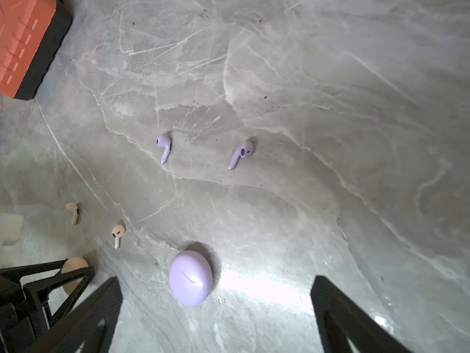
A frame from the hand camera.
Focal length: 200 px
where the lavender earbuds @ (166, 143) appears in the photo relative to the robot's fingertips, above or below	above
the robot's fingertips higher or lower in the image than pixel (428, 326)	higher
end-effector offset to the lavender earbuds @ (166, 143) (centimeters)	left by 6; up by 1; forward by 16
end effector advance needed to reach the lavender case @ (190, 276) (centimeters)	7
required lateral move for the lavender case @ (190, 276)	left
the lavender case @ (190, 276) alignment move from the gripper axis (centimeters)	left by 2; down by 8
